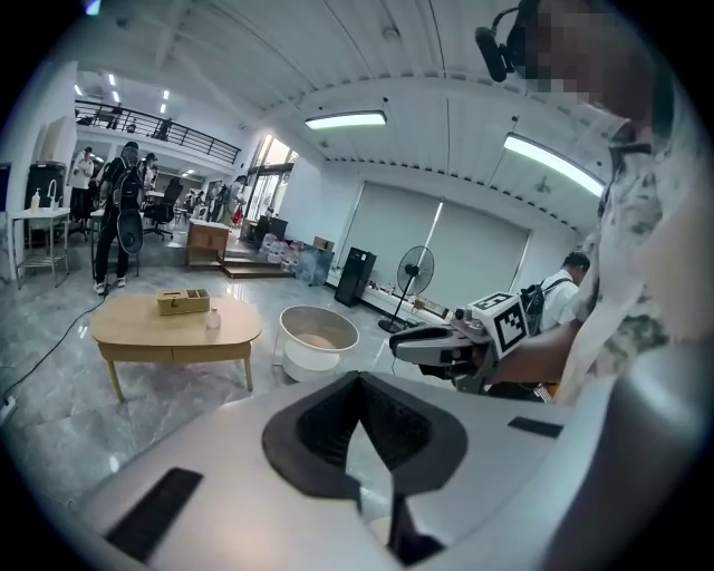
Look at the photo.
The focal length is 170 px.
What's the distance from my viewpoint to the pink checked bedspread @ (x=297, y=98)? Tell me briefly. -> I don't see the pink checked bedspread anywhere in the frame.
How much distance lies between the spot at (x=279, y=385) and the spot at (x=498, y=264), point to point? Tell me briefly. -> About 389 centimeters.
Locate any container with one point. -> (x=212, y=319)
